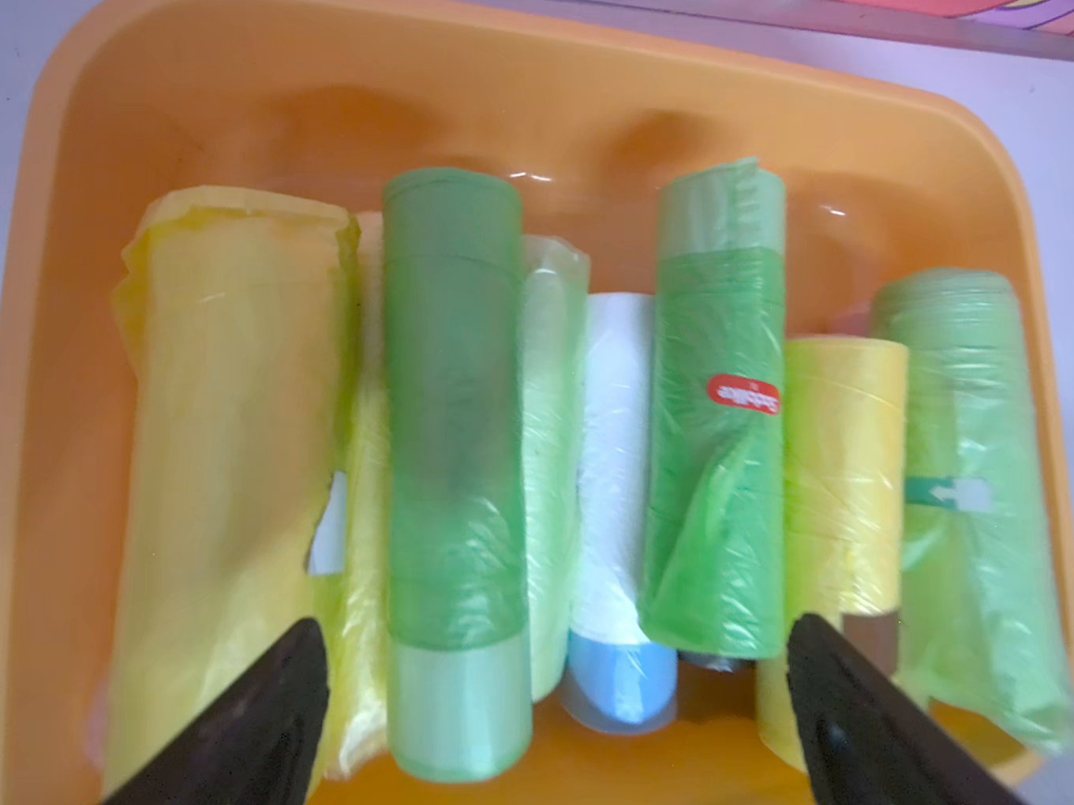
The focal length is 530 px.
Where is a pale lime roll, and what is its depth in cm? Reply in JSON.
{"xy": [553, 461], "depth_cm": 18.1}
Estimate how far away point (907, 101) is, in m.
0.21
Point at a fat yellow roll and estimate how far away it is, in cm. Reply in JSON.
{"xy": [226, 418], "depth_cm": 11.9}
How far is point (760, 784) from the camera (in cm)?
18.4
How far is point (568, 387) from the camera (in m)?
0.18
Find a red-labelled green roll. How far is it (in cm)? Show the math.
Location: (716, 501)
Edges: (649, 412), (782, 412)
Size in the image = 782 − 649 = 133 px
Real size ≈ 4.2 cm
Distance from the camera = focal length × real size ÷ size in the image = 530 × 4.2 ÷ 133 = 16.7 cm
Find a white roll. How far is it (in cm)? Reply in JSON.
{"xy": [615, 461], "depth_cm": 19.2}
